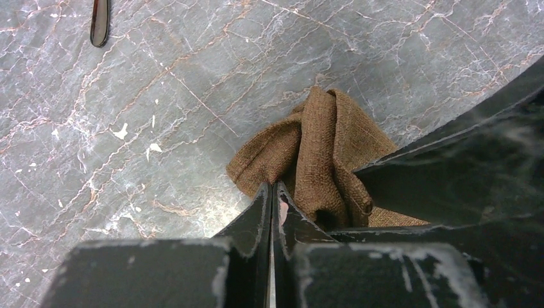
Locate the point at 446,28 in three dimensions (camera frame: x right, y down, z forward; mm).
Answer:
(108, -80, 175)

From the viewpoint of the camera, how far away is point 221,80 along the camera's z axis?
180 millimetres

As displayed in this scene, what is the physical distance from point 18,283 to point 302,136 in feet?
0.70

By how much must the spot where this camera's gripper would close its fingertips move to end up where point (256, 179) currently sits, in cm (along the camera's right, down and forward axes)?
(-0.9, -0.5, 0.1)

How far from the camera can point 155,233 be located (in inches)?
7.14

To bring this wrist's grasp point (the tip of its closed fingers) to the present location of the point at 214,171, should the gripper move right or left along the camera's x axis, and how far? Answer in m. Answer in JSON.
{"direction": "left", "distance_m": 0.038}

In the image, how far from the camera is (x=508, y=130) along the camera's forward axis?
0.245ft

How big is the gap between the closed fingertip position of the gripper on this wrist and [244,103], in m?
0.06

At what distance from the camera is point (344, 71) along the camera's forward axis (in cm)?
17.7

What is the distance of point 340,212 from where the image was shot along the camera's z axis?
0.12 metres

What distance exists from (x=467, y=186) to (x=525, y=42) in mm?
148

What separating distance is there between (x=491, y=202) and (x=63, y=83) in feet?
0.79

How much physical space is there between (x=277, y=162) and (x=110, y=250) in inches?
4.55

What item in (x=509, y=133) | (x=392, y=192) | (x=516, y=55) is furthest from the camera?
(x=516, y=55)

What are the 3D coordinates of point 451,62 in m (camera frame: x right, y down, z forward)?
(0.111, -0.059, 0.175)

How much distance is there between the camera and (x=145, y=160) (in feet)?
0.60

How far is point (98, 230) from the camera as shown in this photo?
0.18 m

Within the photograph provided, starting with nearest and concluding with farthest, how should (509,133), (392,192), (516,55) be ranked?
(509,133)
(392,192)
(516,55)

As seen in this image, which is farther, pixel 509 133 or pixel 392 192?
pixel 392 192

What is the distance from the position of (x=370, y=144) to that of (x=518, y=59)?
11.7 centimetres

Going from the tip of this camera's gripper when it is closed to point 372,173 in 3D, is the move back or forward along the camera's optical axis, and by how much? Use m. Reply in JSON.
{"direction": "back", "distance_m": 0.034}

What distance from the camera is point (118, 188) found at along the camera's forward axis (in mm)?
182

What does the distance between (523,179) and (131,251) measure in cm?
10.0

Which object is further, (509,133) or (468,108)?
(468,108)

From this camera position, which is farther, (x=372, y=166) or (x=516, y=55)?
(x=516, y=55)

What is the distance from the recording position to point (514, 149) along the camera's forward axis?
0.08m

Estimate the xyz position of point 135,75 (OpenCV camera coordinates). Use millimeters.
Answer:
(-93, -53, 182)
